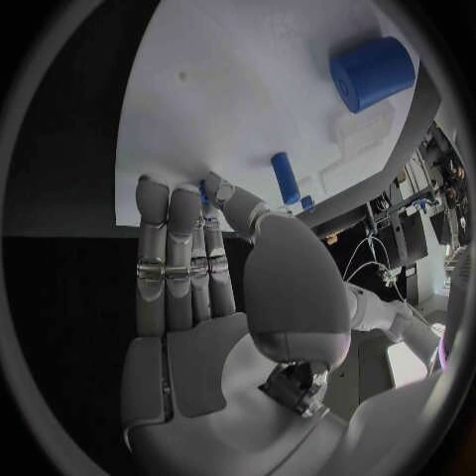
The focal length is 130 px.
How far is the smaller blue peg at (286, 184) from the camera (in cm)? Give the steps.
Actual size ≈ 4.1 cm
Edges: (277, 153), (293, 204)
Size in pixels = √((293 - 277)² + (204 - 153)²) = 53 px
Depth = focal length × actual size / size in pixels = 130 × 4.1 / 53 = 10.1 cm
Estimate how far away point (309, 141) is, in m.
0.109
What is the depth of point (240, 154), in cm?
10.6
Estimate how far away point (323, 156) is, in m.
0.135
